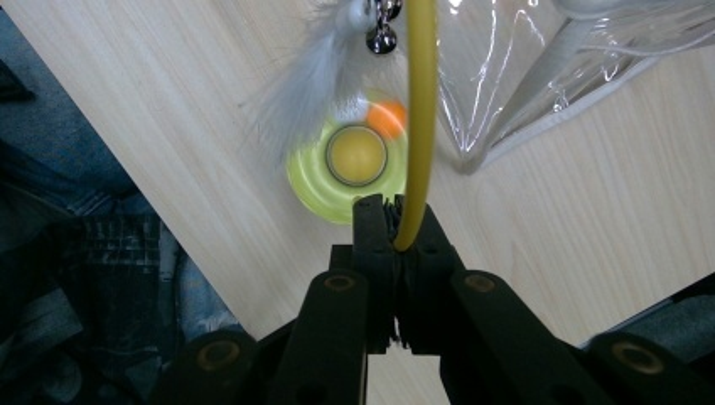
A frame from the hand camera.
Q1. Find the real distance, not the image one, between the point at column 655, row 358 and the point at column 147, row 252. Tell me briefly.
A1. About 13.8 in.

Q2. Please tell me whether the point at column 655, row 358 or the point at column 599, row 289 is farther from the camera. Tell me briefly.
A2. Probably the point at column 599, row 289.

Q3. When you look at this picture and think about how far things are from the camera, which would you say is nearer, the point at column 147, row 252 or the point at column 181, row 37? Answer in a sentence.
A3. I'd say the point at column 181, row 37.

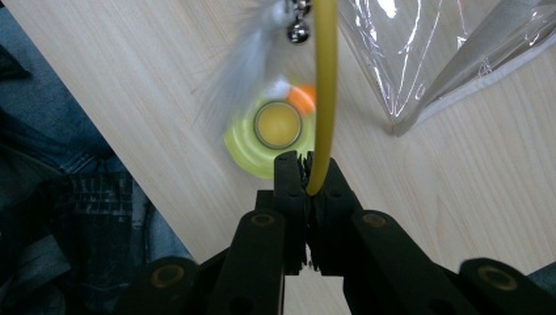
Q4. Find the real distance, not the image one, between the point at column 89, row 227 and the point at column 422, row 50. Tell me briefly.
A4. About 14.9 in.

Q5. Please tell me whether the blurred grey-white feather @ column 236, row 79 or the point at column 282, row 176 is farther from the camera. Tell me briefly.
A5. Probably the blurred grey-white feather @ column 236, row 79.

